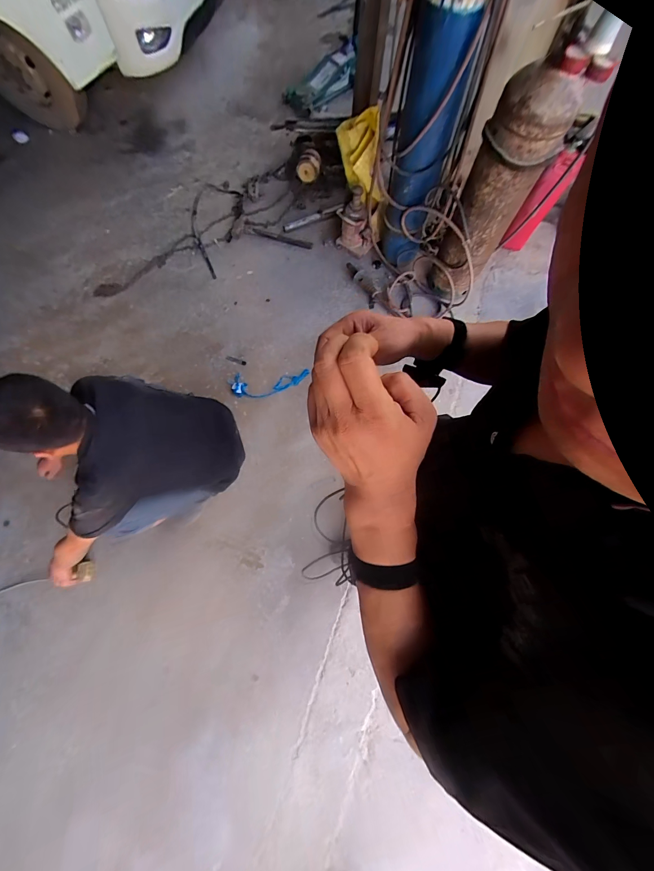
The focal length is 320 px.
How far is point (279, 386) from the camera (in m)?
1.611
